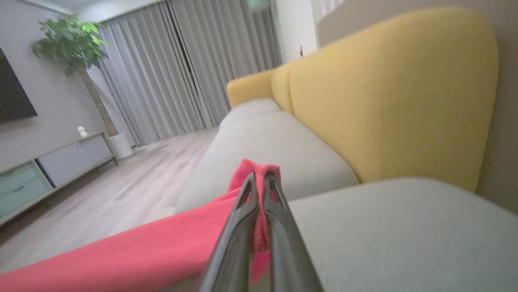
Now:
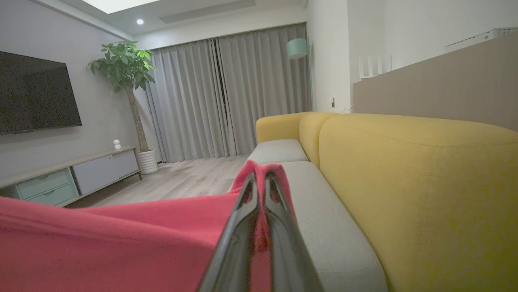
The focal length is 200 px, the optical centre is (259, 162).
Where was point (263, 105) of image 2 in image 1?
[231, 68]
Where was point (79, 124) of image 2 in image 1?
[34, 114]
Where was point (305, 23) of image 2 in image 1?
out of view
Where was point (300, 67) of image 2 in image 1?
[264, 21]
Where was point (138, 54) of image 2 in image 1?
[84, 28]
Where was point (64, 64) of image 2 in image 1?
[0, 49]
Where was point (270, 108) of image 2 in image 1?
[240, 69]
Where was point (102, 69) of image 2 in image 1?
[46, 51]
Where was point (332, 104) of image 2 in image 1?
[301, 53]
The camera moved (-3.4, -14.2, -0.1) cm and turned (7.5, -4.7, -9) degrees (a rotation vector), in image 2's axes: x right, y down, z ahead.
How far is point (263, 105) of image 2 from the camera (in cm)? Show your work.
Match in image 1: (231, 68)
Lens distortion: small
Corrected for the turn = (231, 68) rotated by (-7.5, 4.7, 9) degrees = (261, 97)
Shift in y = 97 − 105 = -8 px, too small to triangulate
Estimated depth ≈ 347.7 cm
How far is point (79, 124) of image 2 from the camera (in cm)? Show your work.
Match in image 1: (34, 114)
Lens distortion: too large to triangulate
Estimated depth ≈ 225.5 cm
